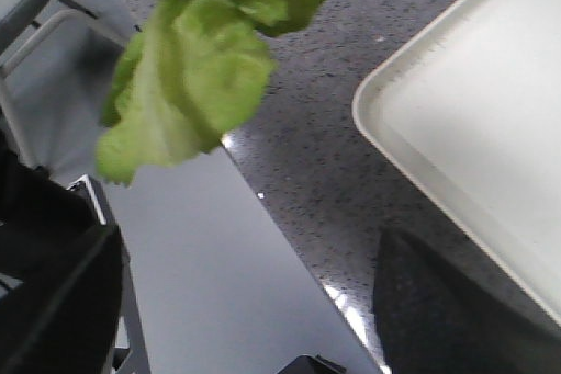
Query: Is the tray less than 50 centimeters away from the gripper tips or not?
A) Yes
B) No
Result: A
